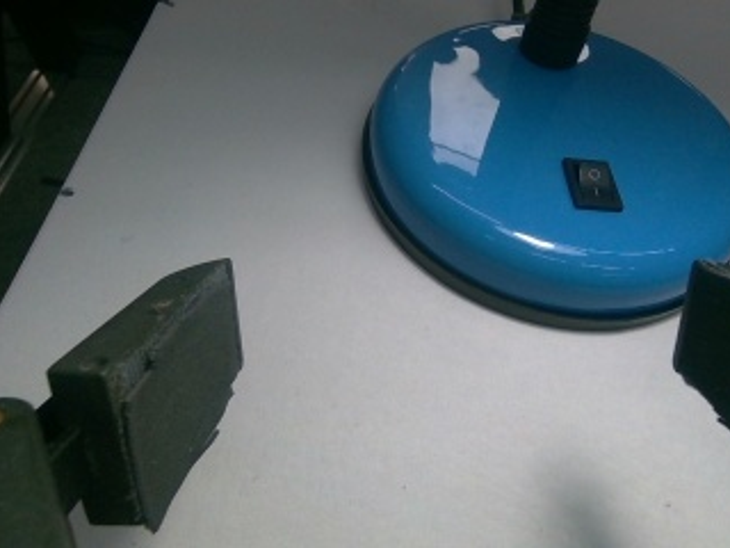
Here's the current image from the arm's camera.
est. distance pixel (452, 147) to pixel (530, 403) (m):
0.08
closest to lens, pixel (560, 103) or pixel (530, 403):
pixel (530, 403)
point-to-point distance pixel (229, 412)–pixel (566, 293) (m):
0.10
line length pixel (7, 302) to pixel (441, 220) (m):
0.12
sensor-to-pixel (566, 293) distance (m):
0.14
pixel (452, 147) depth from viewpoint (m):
0.16
